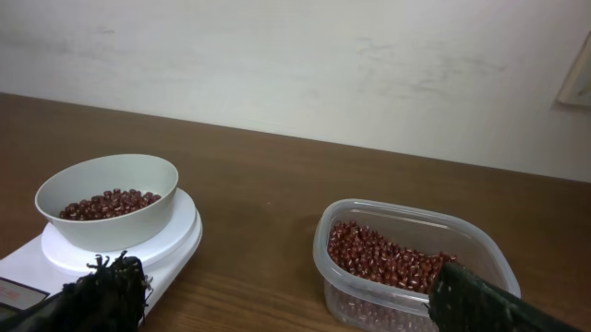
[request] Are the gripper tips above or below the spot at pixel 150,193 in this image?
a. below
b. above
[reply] a.
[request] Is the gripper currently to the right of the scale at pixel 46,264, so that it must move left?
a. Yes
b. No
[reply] a.
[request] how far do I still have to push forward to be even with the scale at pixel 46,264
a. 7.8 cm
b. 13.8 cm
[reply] b.
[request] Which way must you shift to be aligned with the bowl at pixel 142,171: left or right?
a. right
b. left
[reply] b.
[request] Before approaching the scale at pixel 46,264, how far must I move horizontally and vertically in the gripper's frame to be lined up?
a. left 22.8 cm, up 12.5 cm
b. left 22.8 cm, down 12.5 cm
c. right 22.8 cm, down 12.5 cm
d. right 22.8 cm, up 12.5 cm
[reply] b.
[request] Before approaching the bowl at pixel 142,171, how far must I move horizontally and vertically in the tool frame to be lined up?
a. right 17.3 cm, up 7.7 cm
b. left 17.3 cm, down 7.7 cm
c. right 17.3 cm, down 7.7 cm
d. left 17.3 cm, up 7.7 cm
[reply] b.
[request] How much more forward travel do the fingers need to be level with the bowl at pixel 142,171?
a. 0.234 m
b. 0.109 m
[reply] a.
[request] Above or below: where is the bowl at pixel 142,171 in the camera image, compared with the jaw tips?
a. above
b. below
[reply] a.
